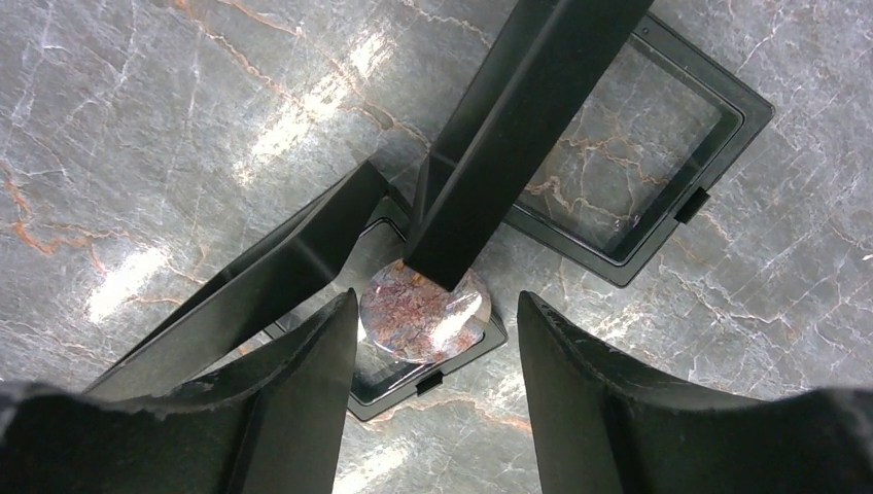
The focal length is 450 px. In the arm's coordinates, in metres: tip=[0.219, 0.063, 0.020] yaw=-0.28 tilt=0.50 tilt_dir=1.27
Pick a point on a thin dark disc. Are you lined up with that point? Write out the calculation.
Thin dark disc: at (422, 321)
Spot straight below the gripper: (438, 303)
Offset right in the picture ≈ -0.005 m
Offset up in the picture ≈ -0.005 m
Picture right, in the arm's axes = (cos(yaw), sin(yaw)) = (cos(-0.28), sin(-0.28)) = (0.961, -0.276)
Picture up, in the arm's axes = (-sin(yaw), cos(yaw)) = (0.276, 0.961)
Move = offset right · picture right + offset up · picture up = -0.005 · (0.961, -0.276) + (-0.005) · (0.276, 0.961) = (-0.006, -0.003) m
Goal = tip + move = (0.219, 0.063) + (-0.006, -0.003) = (0.213, 0.060) m
Length of the move = √((-0.006)² + (-0.003)²) = 0.007 m
Lined up (within 0.02 m)? 0.007 < 0.02, so yes
